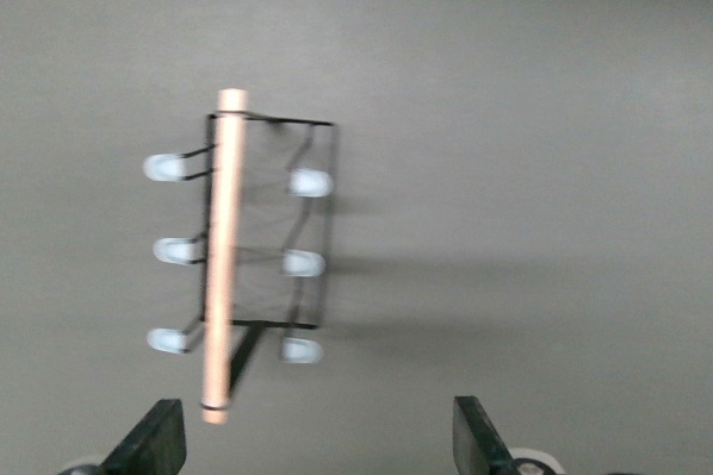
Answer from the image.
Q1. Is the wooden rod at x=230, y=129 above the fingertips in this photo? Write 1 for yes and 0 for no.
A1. 1

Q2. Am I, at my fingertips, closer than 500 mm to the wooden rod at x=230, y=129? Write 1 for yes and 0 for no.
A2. 1

